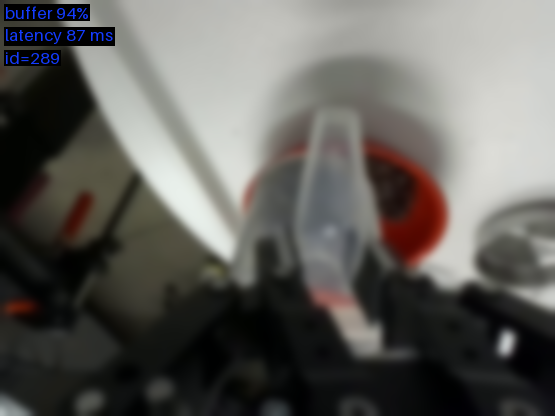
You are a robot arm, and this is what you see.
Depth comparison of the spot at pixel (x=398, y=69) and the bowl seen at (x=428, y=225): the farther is the bowl seen at (x=428, y=225).
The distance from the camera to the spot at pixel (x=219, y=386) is 4.5 inches.
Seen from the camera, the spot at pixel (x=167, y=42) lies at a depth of 12.7 inches.
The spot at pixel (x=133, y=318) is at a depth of 94.8 inches.
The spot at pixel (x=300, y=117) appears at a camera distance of 14.1 inches.
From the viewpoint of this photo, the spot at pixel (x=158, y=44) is 12.8 inches away.
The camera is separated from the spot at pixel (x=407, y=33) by 11.8 inches.
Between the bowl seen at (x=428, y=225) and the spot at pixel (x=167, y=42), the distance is 10.2 inches.
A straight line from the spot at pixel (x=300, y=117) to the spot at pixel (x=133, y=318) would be 92.0 inches long.
